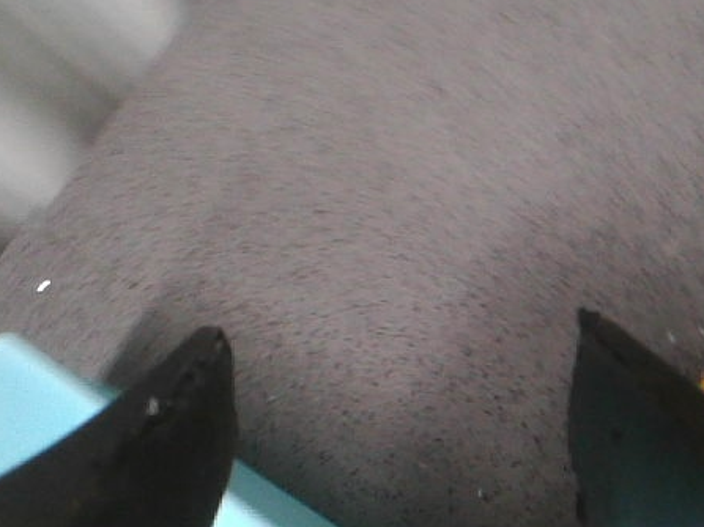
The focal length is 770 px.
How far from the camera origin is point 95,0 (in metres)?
0.48

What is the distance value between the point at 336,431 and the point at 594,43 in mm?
216

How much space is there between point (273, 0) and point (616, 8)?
0.21 m

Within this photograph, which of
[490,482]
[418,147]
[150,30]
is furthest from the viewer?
[150,30]

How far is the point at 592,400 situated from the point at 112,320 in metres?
0.36

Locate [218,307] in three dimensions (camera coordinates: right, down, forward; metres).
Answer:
(-0.066, 0.022, 0.395)

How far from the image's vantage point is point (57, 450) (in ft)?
0.25

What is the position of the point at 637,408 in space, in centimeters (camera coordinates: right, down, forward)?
(3.3, 1.7, 9.1)

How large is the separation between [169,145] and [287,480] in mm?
215

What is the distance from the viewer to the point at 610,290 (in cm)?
31.1

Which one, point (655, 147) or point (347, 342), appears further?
point (347, 342)

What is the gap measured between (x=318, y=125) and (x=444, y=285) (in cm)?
12.5

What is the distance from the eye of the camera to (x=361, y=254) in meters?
0.37

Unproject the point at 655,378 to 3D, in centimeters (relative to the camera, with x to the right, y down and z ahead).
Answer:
(3.8, 1.4, 9.6)

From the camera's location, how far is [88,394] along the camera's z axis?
0.30m

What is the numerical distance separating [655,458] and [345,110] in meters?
0.34

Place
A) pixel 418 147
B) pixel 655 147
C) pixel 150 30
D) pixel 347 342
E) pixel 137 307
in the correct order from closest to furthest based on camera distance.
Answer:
pixel 655 147, pixel 347 342, pixel 418 147, pixel 137 307, pixel 150 30

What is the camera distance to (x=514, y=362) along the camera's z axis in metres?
0.32

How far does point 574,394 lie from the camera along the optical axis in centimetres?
10.0

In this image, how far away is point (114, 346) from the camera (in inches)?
16.33

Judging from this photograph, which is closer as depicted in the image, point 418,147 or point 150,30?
point 418,147

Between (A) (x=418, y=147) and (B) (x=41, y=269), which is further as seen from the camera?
(B) (x=41, y=269)

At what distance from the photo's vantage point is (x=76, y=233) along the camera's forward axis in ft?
1.52
